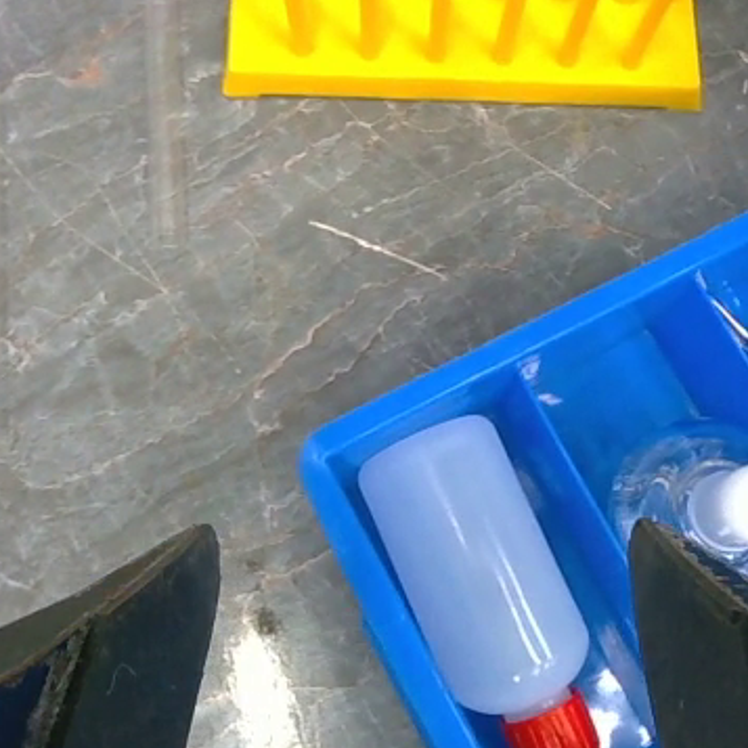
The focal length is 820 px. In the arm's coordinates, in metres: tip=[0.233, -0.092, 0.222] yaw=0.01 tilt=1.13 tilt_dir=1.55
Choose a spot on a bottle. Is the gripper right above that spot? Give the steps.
Bottle: at (480, 575)
Going straight down, the gripper lands at: (408, 594)
Error right in the picture ≈ 0.027 m
Error up in the picture ≈ 0.009 m
Picture right, in the arm's axes = (cos(yaw), sin(yaw)) = (cos(0.01), sin(0.01)) = (1.000, 0.010)
Picture up, in the arm's axes = (-sin(yaw), cos(yaw)) = (-0.010, 1.000)
Move = error right * picture right + error up * picture up = 0.027 * (1.000, 0.010) + 0.009 * (-0.010, 1.000) = (0.027, 0.009) m
Target = tip + move = (0.233, -0.092) + (0.027, 0.009) = (0.260, -0.083) m
Length of the move = sqrt(0.027^2 + 0.009^2) = 0.028 m
Lined up (within 0.02 m)? 0.028 >= 0.02, so no
